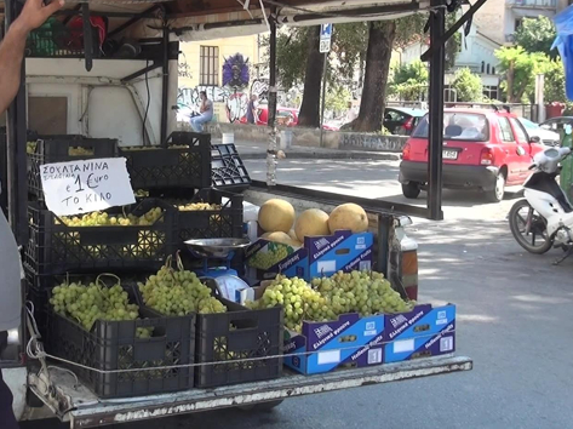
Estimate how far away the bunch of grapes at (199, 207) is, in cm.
536.1
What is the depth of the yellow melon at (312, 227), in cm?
553.9
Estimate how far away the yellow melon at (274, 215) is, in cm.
582.4
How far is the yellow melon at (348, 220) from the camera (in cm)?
534.4
